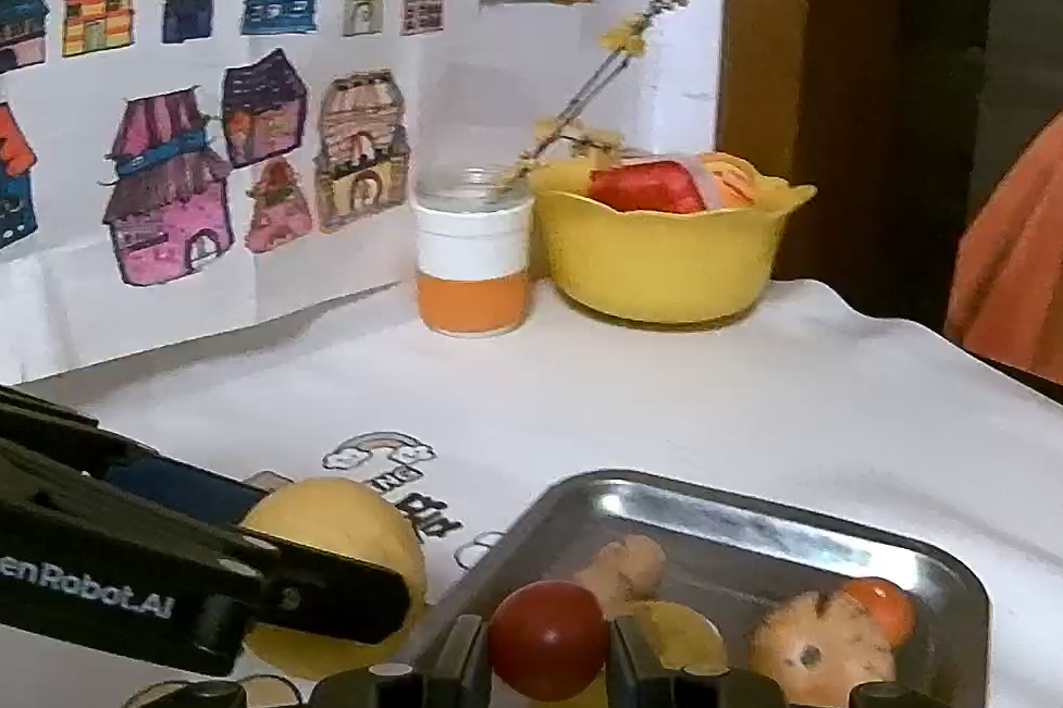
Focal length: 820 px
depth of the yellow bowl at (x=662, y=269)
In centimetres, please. Roughly 53.7 centimetres.
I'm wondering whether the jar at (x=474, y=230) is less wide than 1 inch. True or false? False.
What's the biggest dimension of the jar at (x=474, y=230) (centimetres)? Around 11.6 centimetres, longest side.
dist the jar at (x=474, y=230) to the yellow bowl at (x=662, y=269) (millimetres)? Estimated: 128 millimetres.
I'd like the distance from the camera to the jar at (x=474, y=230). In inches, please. Roughly 20.5 inches.
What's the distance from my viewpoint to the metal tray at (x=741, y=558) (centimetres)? Maybe 35.5 centimetres.
